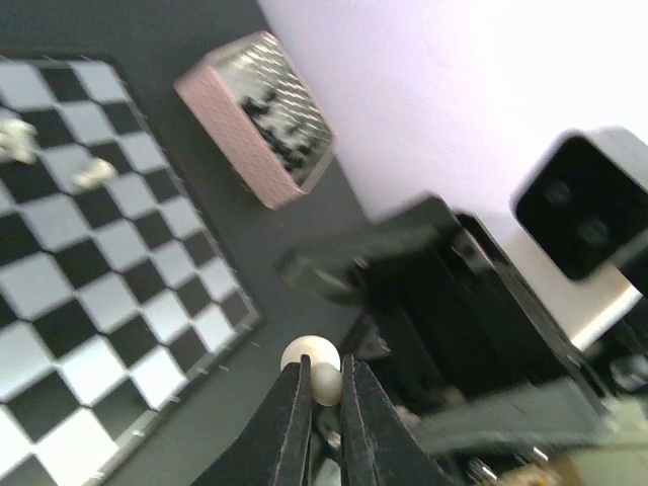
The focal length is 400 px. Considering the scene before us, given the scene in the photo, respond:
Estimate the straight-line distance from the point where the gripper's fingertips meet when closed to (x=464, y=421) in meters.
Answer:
0.046

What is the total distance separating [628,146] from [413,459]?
0.425 ft

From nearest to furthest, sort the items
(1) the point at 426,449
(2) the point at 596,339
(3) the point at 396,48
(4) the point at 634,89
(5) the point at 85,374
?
(1) the point at 426,449 < (2) the point at 596,339 < (5) the point at 85,374 < (4) the point at 634,89 < (3) the point at 396,48

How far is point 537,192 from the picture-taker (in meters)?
0.153

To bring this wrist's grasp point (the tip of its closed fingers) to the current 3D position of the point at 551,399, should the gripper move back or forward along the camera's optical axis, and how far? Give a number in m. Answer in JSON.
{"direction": "forward", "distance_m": 0.027}

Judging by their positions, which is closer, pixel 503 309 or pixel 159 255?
pixel 503 309

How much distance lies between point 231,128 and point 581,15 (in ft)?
1.596

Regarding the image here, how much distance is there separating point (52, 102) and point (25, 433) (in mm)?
219

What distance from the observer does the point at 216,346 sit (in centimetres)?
33.1

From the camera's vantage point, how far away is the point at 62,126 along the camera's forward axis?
0.929ft

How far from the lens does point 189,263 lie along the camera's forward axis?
0.335m

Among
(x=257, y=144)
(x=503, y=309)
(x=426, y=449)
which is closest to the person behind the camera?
(x=426, y=449)

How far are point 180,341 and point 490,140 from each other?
0.542 m

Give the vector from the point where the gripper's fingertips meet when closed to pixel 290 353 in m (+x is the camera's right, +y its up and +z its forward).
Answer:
(-0.010, 0.004, 0.011)

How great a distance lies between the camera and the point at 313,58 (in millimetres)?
679

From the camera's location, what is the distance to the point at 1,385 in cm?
21.0

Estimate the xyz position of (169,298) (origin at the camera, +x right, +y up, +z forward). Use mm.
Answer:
(-122, -41, 309)

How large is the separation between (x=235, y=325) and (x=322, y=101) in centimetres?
48.0

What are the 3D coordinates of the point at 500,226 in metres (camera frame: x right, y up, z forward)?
(0.292, 0.032, 0.660)

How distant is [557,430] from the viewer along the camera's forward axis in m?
0.116

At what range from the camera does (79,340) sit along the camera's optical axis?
0.247 m

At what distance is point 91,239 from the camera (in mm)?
274

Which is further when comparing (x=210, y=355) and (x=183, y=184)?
(x=183, y=184)

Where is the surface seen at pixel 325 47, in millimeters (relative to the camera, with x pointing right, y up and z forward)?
(0, 335, 665)

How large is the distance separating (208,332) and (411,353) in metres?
0.203

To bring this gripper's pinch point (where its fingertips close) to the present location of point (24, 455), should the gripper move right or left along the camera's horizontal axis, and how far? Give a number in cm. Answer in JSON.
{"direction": "left", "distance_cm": 16.1}

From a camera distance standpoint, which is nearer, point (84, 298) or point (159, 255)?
point (84, 298)
